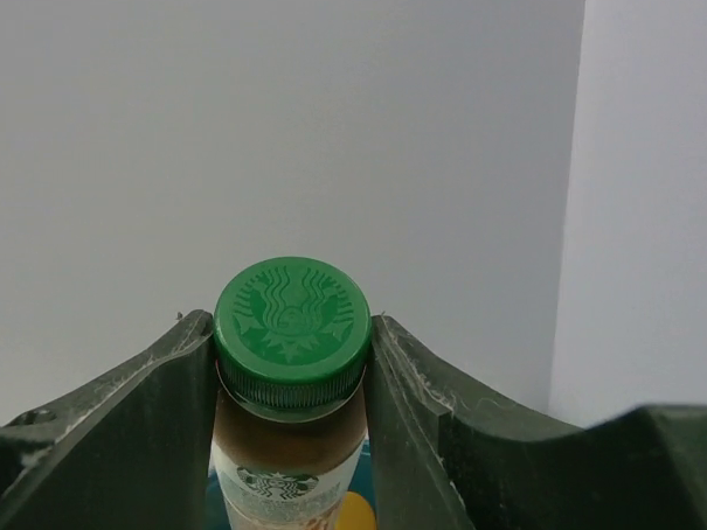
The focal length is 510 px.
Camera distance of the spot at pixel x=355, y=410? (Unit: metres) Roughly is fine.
Approximately 0.13 m
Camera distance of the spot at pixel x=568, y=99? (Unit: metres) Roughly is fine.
Approximately 0.62 m
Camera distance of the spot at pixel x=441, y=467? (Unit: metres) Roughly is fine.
Approximately 0.07 m
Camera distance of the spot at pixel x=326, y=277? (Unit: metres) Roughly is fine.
Approximately 0.13 m
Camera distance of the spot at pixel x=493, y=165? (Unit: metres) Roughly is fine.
Approximately 0.63 m
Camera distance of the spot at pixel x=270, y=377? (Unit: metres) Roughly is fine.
Approximately 0.11 m
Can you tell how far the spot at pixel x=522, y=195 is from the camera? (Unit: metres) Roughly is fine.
Approximately 0.66 m
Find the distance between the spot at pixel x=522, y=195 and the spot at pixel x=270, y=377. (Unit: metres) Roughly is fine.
Approximately 0.60 m
